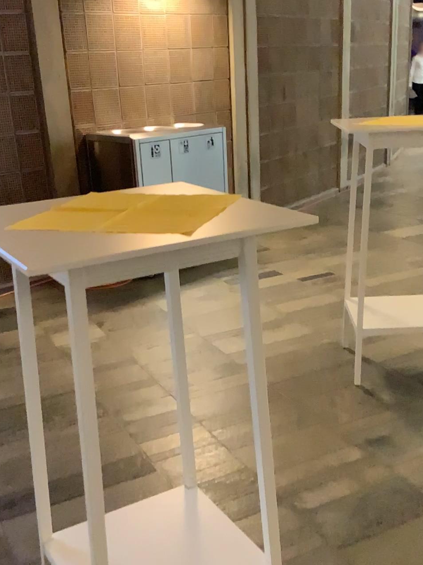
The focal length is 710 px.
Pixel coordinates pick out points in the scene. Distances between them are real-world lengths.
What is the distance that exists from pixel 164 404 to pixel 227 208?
1855mm

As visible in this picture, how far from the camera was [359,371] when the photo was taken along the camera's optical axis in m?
3.41

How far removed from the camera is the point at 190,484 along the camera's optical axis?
2.05 meters

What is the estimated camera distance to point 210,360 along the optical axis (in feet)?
12.3

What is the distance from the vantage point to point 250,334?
156 cm

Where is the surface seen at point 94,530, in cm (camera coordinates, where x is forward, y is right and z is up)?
(141, -24, -50)

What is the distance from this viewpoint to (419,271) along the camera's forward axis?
4791mm

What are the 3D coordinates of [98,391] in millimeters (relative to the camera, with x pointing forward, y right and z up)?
(3461, -559, -533)

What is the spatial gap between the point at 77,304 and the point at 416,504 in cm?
165

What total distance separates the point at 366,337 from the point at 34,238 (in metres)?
2.42

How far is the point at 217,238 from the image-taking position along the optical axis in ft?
4.47

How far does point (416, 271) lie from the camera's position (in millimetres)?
4791

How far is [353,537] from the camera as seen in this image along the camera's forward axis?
2268 millimetres

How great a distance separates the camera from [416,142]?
302 cm

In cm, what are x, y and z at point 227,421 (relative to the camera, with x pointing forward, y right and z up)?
(310, 7, -61)
